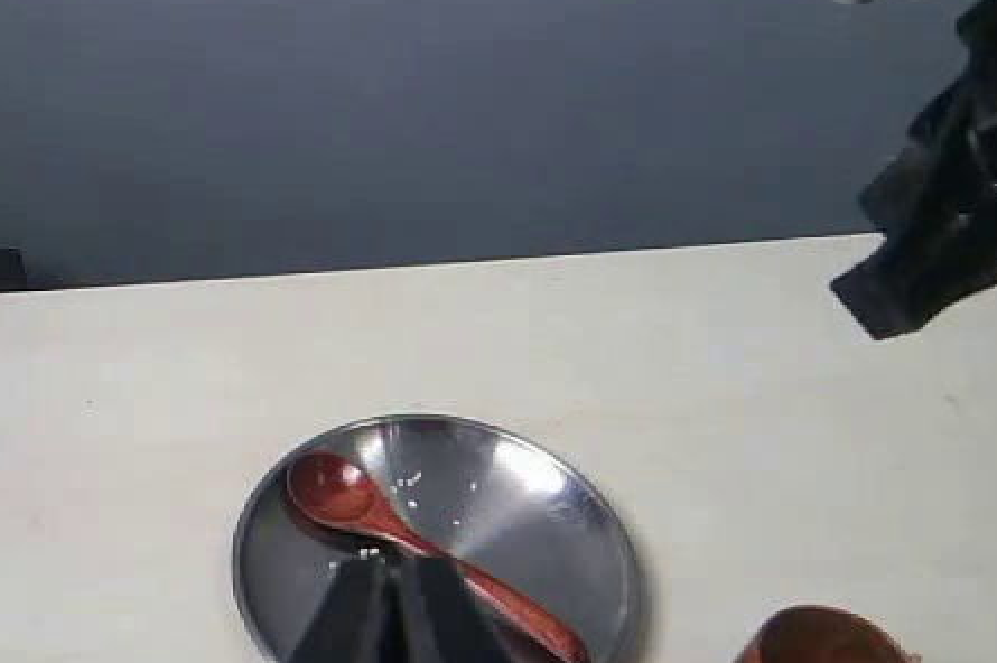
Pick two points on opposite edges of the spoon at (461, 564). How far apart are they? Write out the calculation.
Actual size ≈ 16.4 cm
Edge pixels: (289, 467), (568, 625)
Apparent size = √((568 - 289)² + (625 - 467)²) = 321 px
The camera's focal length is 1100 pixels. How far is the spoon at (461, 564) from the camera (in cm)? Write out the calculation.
Depth = focal length × actual size / apparent size = 1100 × 16.4 / 321 = 56.2 cm
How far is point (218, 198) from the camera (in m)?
1.059
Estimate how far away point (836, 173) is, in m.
1.201
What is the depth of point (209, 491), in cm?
59.2
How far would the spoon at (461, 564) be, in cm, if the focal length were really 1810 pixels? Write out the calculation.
Depth = focal length × actual size / apparent size = 1810 × 16.4 / 321 = 92.5 cm
